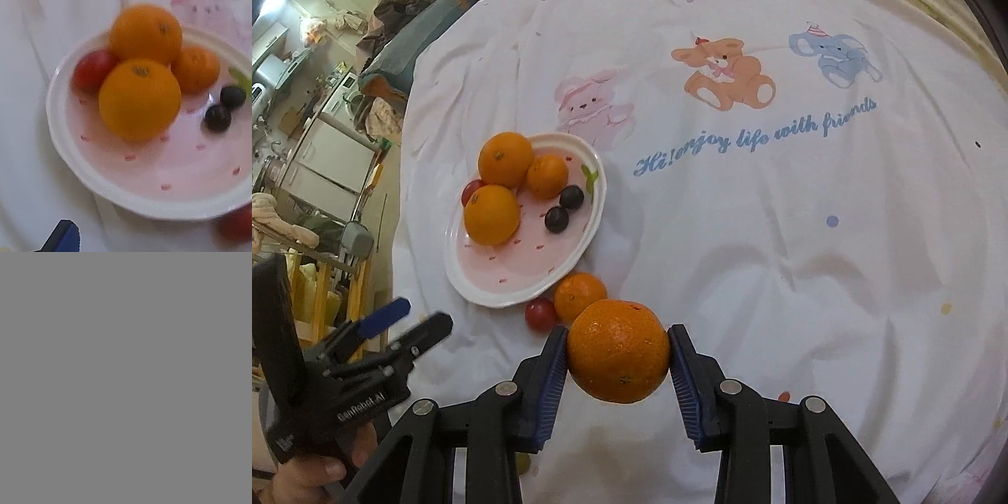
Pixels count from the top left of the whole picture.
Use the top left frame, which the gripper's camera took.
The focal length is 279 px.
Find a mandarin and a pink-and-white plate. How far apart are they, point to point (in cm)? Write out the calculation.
Mandarin: pixel (196, 68), depth ≈ 23.1 cm
Pink-and-white plate: pixel (186, 180), depth ≈ 21.1 cm
Gap in the image plane ≈ 9.4 cm
Depth gap = 23.1 − 21.1 = 2.0 cm
Straight-line distance = √(gap in the image plane² + depth gap²) = √(9.4² + 2.0²) = 9.6 cm
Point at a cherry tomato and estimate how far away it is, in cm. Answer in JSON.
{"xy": [238, 222], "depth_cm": 18.3}
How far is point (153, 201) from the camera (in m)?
0.18
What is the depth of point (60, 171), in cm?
18.9
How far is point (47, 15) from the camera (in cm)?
24.6
